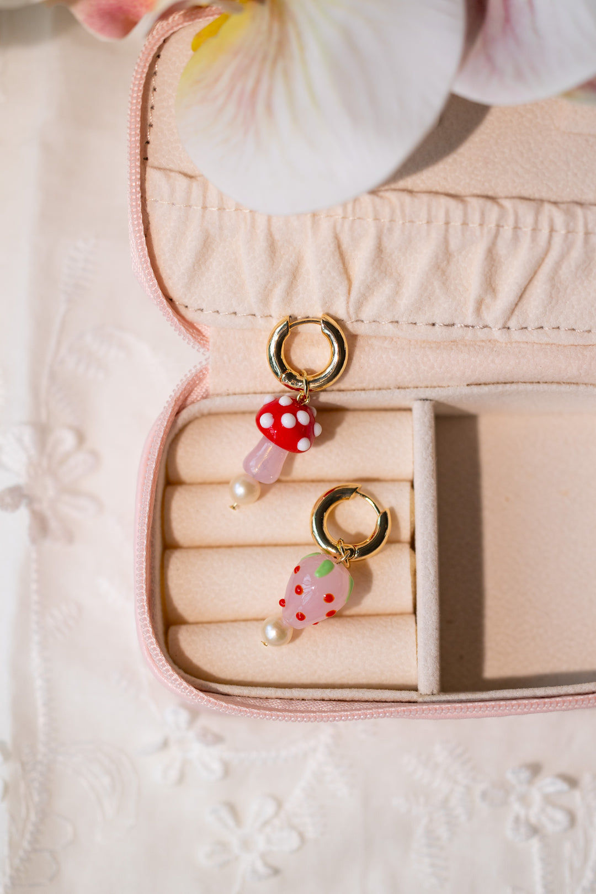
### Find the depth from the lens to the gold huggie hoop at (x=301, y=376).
6.7 inches

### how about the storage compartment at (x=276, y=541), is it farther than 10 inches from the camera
no

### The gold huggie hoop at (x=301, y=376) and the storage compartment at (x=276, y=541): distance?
1.2 inches

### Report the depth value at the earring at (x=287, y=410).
6.5 inches

